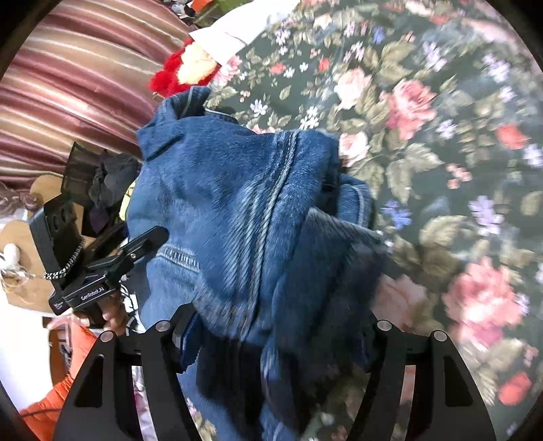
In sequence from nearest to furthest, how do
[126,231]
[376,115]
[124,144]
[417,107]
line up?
[417,107], [376,115], [126,231], [124,144]

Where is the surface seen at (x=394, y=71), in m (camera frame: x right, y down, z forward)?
(0.108, -0.141, 0.121)

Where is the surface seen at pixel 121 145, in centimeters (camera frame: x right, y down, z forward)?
(-118.4, -64.9, 120.3)

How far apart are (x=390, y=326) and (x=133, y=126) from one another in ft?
5.761

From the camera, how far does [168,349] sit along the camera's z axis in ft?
0.218

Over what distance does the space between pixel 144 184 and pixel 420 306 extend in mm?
236

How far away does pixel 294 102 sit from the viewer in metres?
0.202

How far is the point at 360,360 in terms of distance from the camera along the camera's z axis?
2.68 inches

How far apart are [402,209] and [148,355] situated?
0.543 feet

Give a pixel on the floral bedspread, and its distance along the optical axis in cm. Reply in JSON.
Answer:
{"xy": [441, 136], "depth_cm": 10.2}

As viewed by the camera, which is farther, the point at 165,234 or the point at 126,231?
the point at 126,231

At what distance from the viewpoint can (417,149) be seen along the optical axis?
119mm

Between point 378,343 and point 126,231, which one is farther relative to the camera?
point 126,231

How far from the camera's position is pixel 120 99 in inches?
38.09

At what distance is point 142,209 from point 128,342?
0.133 m

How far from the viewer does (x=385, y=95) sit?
13.7cm

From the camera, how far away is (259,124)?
22.3 cm

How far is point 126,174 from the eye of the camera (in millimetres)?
958
